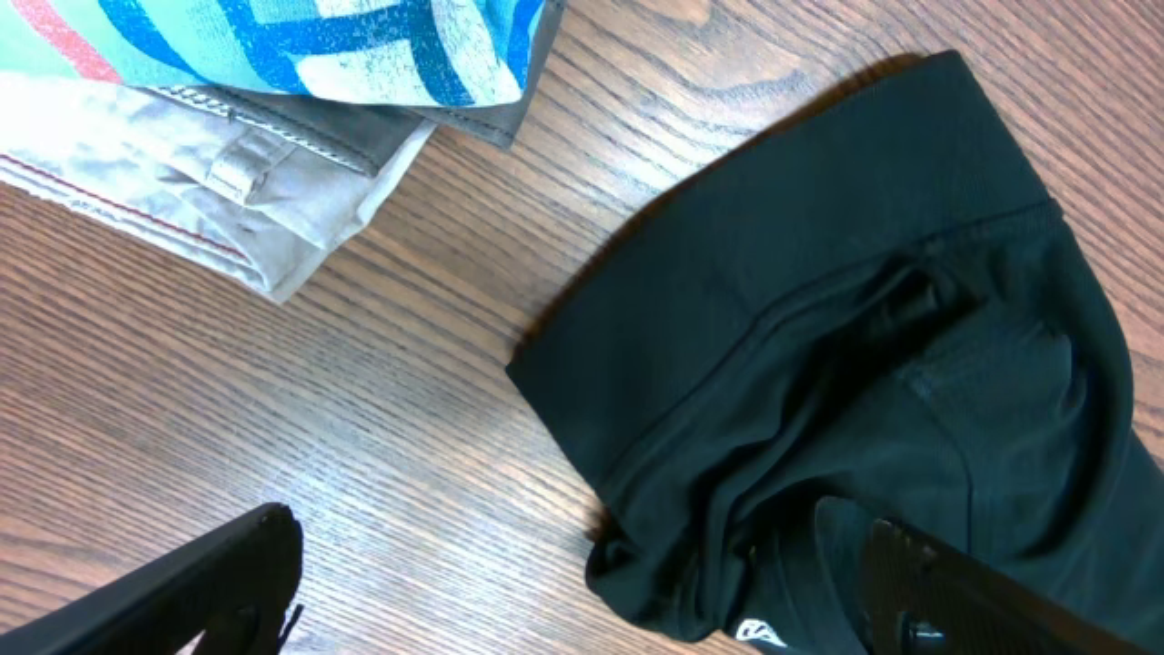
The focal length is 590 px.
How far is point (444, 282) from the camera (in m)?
0.208
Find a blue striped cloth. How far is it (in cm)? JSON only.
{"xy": [433, 53], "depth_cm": 11.5}
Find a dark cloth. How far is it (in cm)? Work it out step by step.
Pixel: (830, 361)
Endpoints: (614, 520), (1118, 326)
Apparent span = sqrt((1118 - 614)**2 + (520 - 326)**2) = 540 px
Physical span ~ 18.6 cm
Depth = focal length * physical span / apparent span = 590 * 18.6 / 540 = 20.3 cm
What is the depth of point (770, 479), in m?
0.211
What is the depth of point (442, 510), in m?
0.231
